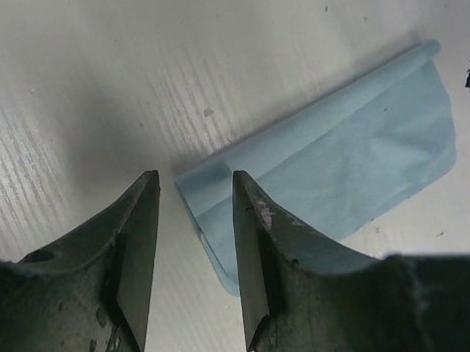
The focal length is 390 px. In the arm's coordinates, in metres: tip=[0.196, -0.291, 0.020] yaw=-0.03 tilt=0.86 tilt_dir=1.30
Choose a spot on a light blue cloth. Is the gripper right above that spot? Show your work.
Light blue cloth: at (360, 150)
Where the gripper would land: (188, 176)
Error right in the picture ≈ 0.083 m
Error up in the picture ≈ 0.007 m
Picture right, in the arm's axes = (cos(yaw), sin(yaw)) = (cos(-0.03), sin(-0.03)) = (1.000, -0.030)
Picture up, in the arm's axes = (-sin(yaw), cos(yaw)) = (0.030, 1.000)
Move = error right × picture right + error up × picture up = 0.083 × (1.000, -0.030) + 0.007 × (0.030, 1.000) = (0.083, 0.005) m
New position = tip + move = (0.196, -0.291) + (0.083, 0.005) = (0.279, -0.286) m
Distance to move = √(0.083² + 0.005²) = 0.083 m
Lined up (within 0.02 m)? 0.083 ≥ 0.02, so no
